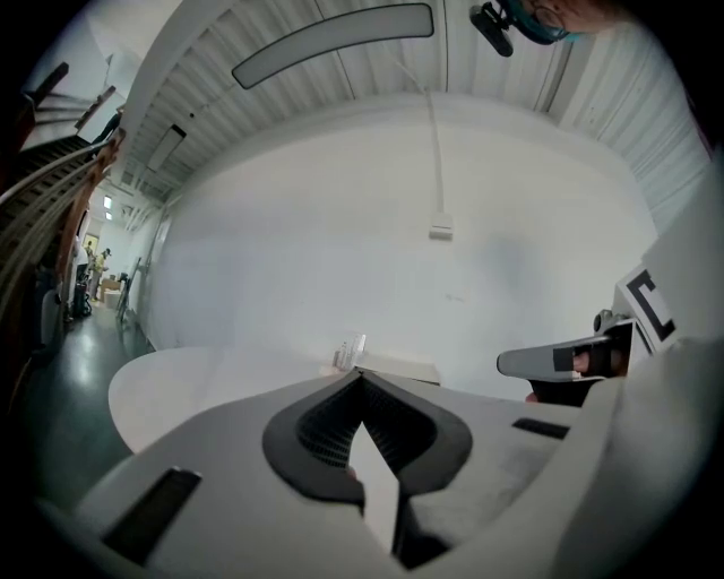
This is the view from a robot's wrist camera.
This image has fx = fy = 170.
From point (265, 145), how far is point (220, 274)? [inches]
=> 46.4 in
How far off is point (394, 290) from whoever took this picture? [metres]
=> 0.613 m
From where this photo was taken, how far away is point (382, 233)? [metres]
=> 0.665 m
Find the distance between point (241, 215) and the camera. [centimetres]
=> 94.8 cm
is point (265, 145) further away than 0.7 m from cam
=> Yes
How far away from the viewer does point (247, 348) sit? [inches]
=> 29.0 in
